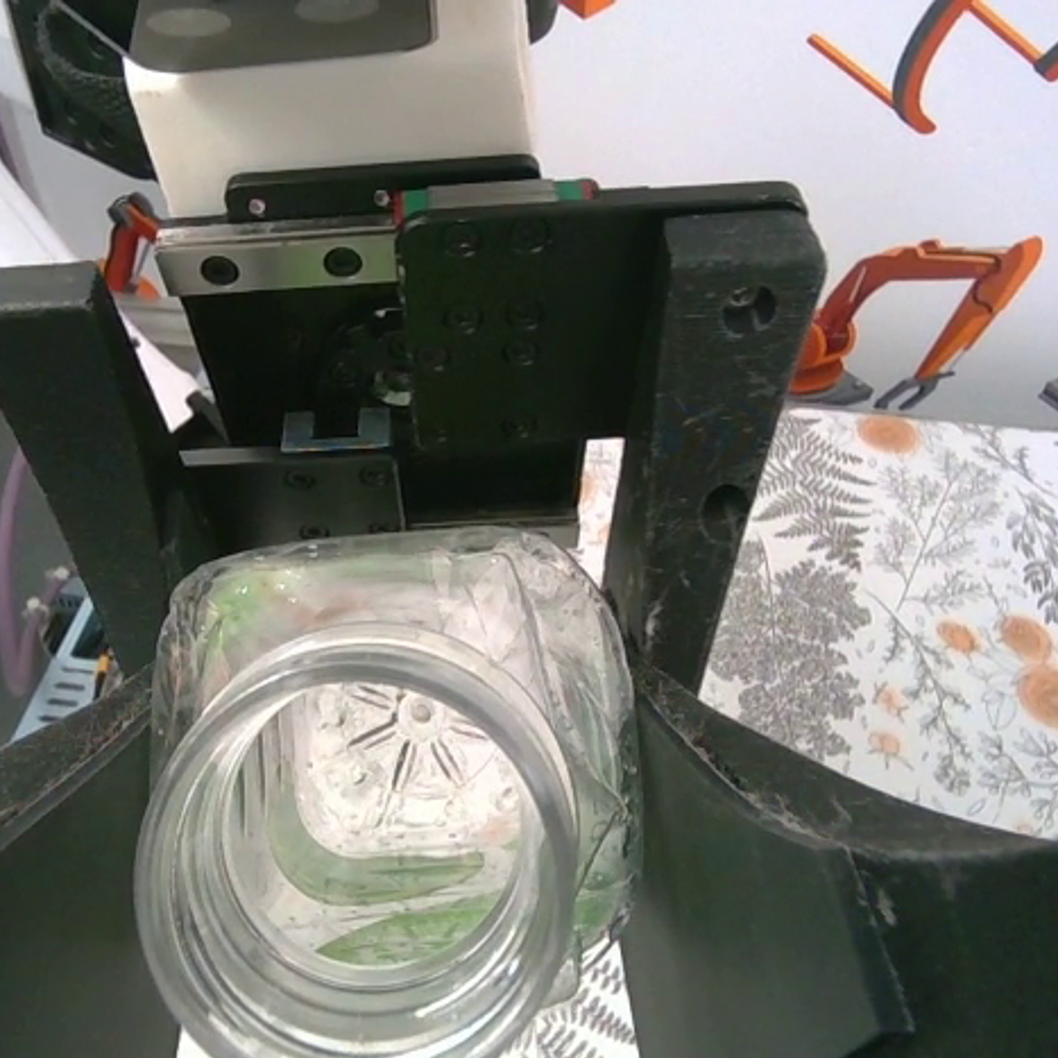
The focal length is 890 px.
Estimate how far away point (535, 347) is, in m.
0.143
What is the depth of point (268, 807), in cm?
10.3
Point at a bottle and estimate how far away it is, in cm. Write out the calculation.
Pixel: (384, 866)
Opposite edges: (150, 807), (633, 807)
Apparent size = 633 − 150 = 483 px
Physical size ≈ 5.8 cm
Distance = focal length × physical size ÷ apparent size = 890 × 5.8 ÷ 483 = 10.7 cm
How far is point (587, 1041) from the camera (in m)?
0.383
